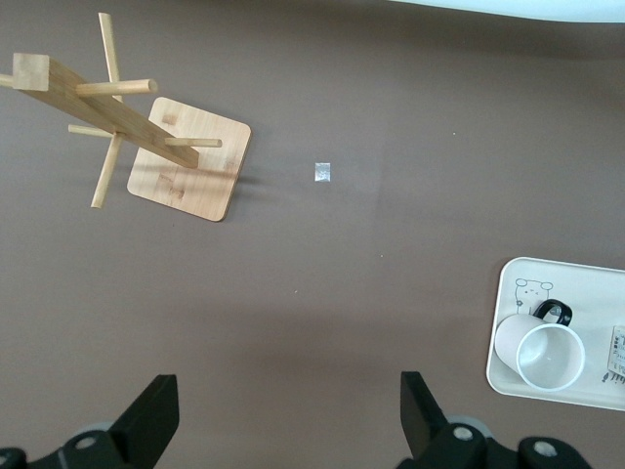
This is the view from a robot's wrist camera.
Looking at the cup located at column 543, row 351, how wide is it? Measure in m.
0.101 m
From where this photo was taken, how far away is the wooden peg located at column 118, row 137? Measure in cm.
37.9 cm
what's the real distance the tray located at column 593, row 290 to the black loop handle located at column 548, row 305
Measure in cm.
9.7 cm
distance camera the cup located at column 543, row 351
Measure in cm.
58.3 cm
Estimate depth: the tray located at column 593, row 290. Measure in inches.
23.6 in
